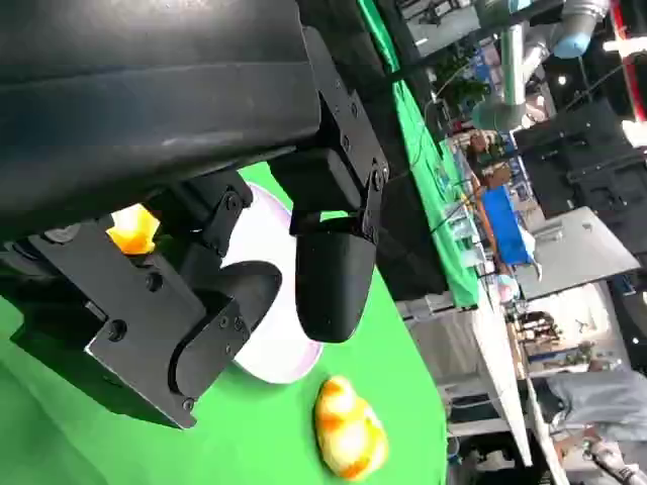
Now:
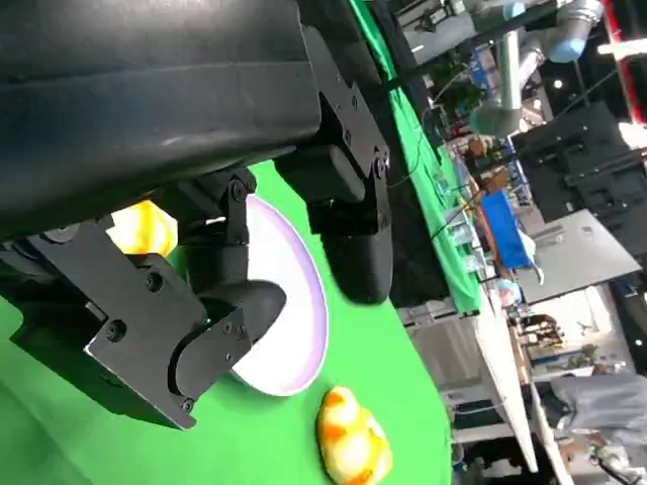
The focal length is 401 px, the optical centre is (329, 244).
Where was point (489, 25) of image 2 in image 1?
[494, 19]
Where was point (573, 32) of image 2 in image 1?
[579, 28]
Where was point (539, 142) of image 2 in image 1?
[541, 139]
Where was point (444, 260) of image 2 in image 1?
[443, 254]
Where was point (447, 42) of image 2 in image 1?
[451, 35]
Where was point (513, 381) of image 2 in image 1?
[509, 377]
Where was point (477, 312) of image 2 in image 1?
[475, 307]
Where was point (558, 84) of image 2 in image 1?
[562, 80]
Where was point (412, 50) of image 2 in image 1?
[416, 43]
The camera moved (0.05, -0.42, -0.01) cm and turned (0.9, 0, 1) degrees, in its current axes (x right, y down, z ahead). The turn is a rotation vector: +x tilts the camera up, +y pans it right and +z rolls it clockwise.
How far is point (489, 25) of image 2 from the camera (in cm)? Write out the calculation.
Same point in image 1: (494, 19)
Lens distortion: small
With the camera's turn undone = (494, 19) rotated by (-0.9, 0, -1) degrees = (489, 24)
Disparity in y = 24 − 25 = -1 px, too small to triangulate
Depth ≈ 134.2 cm
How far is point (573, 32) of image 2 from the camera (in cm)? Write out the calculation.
Same point in image 1: (579, 28)
Lens distortion: small
With the camera's turn undone = (579, 28) rotated by (-0.9, 0, -1) degrees = (573, 32)
Disparity in x = 573 − 573 = 0 px, too small to triangulate
Depth ≈ 141.8 cm
